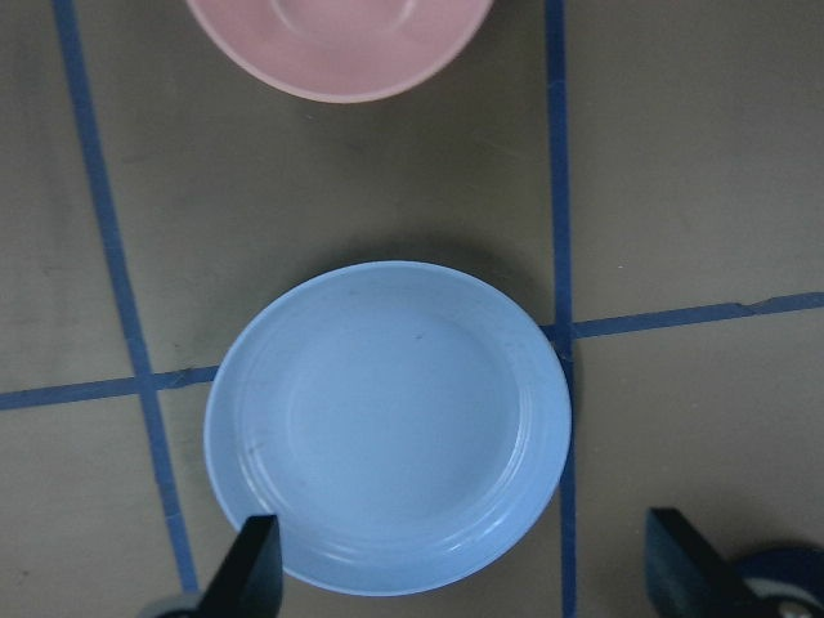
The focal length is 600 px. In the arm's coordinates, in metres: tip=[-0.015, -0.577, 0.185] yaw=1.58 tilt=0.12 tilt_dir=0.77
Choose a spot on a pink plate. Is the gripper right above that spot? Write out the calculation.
Pink plate: pixel (322, 50)
Spot straight below the gripper: (411, 354)
Offset right in the image ≈ -0.041 m
Offset up in the image ≈ 0.154 m
Image right, in the arm's axes = (cos(yaw), sin(yaw)) = (cos(1.58), sin(1.58)) = (-0.009, 1.000)
Image up, in the arm's axes = (-sin(yaw), cos(yaw)) = (-1.000, -0.009)
Move = offset right * image right + offset up * image up = -0.041 * (-0.009, 1.000) + 0.154 * (-1.000, -0.009) = (-0.154, -0.042) m
Target = tip + move = (-0.015, -0.577) + (-0.154, -0.042) = (-0.169, -0.619) m
Length of the move = sqrt((-0.154)^2 + (-0.042)^2) = 0.160 m
Lined up (within 0.02 m)? 0.160 >= 0.02, so no
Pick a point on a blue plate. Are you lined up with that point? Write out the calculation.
Blue plate: pixel (388, 412)
Spot straight below the gripper: (411, 354)
Offset right in the image ≈ -0.014 m
Offset up in the image ≈ -0.035 m
Image right, in the arm's axes = (cos(yaw), sin(yaw)) = (cos(1.58), sin(1.58)) = (-0.009, 1.000)
Image up, in the arm's axes = (-sin(yaw), cos(yaw)) = (-1.000, -0.009)
Move = offset right * image right + offset up * image up = -0.014 * (-0.009, 1.000) + (-0.035) * (-1.000, -0.009) = (0.035, -0.014) m
Target = tip + move = (-0.015, -0.577) + (0.035, -0.014) = (0.020, -0.591) m
Length of the move = sqrt(0.035^2 + (-0.014)^2) = 0.038 m
Lined up (within 0.02 m)? 0.038 >= 0.02, so no
